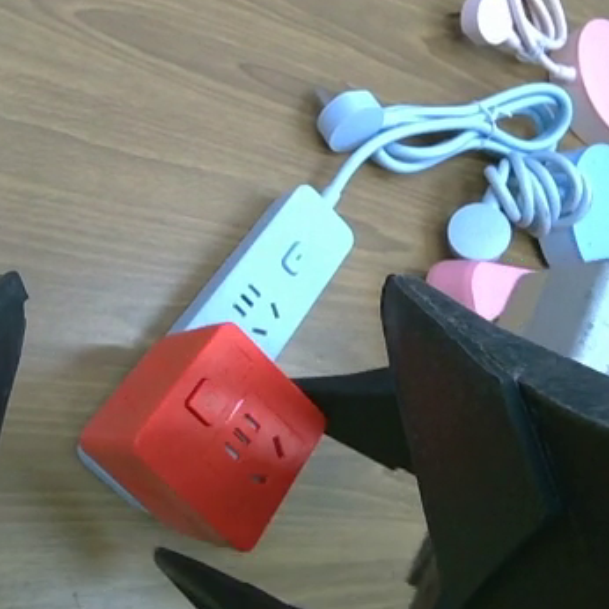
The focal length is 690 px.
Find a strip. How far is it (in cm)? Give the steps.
Location: (275, 264)
Edge pixels: (234, 251), (308, 311)
Apparent size = √((308 − 234)² + (311 − 251)²) = 95 px
Actual size ≈ 4.7 cm
Depth = focal length × actual size / apparent size = 690 × 4.7 / 95 = 34.1 cm
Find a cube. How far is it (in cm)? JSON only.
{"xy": [205, 435], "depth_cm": 23.6}
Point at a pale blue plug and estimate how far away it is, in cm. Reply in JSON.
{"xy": [344, 111], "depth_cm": 38.2}
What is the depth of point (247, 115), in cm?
38.4
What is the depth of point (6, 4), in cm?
32.8
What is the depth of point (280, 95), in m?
0.399
